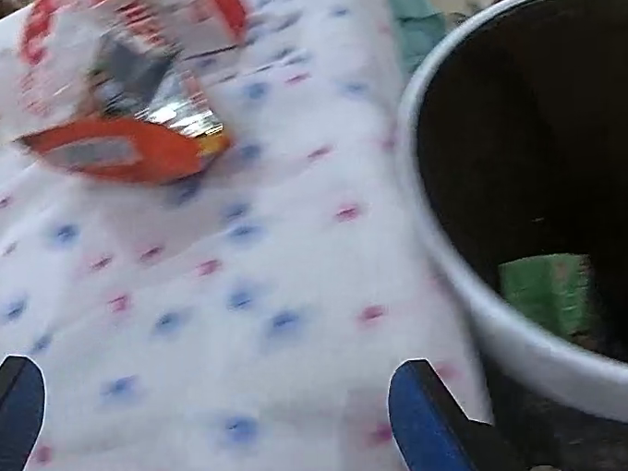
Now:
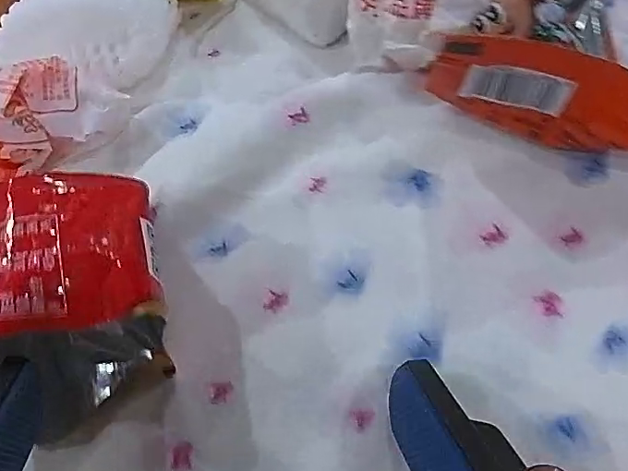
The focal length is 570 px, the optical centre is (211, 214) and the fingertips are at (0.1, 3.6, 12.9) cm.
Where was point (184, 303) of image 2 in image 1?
out of view
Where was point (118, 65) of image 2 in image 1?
out of view
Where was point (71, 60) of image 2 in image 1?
out of view
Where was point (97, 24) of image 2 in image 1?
out of view
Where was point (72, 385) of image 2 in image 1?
out of view
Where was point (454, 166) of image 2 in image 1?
[89, 217]
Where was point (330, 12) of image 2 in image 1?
[47, 110]
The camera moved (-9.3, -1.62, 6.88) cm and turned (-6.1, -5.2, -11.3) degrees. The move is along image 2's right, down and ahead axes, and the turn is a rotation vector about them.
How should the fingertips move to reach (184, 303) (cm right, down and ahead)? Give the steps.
Match in image 1: out of view, so can't triangulate
Estimated depth ≈ 15.4 cm
Right of the camera = (x - centre x) * depth / focal length = (184 - 211) * 15.4 / 570 = -0.7 cm
Down from the camera = (y - centre y) * depth / focal length = (303 - 214) * 15.4 / 570 = 2.4 cm
From the fingertips = (right, down, depth) - fingertips = (-0.7, 2.4, 15.4) - (0.1, 3.6, 12.9) = (-0.8, -1.2, 2.5) cm
Between the fingers? no
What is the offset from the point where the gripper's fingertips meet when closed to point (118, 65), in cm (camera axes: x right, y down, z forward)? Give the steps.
Match in image 1: out of view, so can't triangulate
Estimated depth ≈ 22.1 cm
Right of the camera ≈ -3.7 cm
Down from the camera ≈ -6.0 cm
From the fingertips = (right, down, depth) - fingertips = (-3.7, -6.0, 22.1) - (0.1, 3.6, 12.9) = (-3.8, -9.6, 9.2) cm
Between the fingers? no
